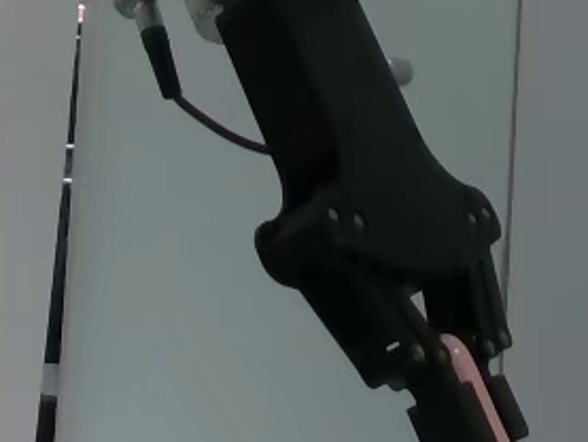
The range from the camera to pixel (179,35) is 91.6 cm.
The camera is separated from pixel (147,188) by 93.1 cm.
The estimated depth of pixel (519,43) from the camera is 72.0 cm.
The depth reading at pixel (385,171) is 35.9 cm.
